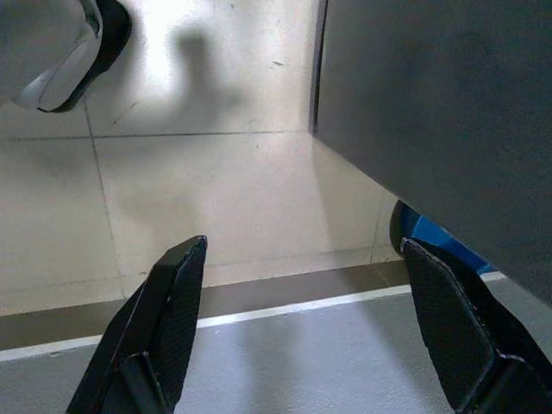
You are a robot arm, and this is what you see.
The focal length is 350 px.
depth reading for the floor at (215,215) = 70.9 centimeters.
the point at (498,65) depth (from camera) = 24.9 centimeters.
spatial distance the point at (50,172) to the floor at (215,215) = 29.6 centimeters.
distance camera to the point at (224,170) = 67.4 centimeters.
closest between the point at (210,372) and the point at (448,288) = The point at (448,288).
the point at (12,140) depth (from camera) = 56.2 centimeters.
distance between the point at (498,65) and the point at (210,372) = 59.8 centimeters.
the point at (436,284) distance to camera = 9.2 centimeters.
